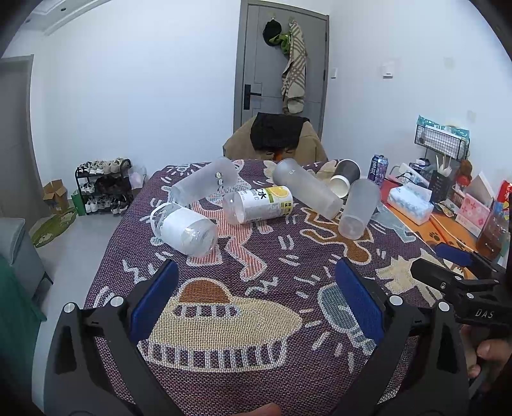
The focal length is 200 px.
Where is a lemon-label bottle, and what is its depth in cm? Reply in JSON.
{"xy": [259, 205], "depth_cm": 36.4}
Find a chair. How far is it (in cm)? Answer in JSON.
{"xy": [241, 145], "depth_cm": 111.9}
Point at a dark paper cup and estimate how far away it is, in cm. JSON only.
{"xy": [346, 176], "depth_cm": 50.4}
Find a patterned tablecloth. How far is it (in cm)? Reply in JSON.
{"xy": [256, 307], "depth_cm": 22.6}
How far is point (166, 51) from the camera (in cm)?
120.1
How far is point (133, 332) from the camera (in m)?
0.054
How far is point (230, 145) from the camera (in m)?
1.133
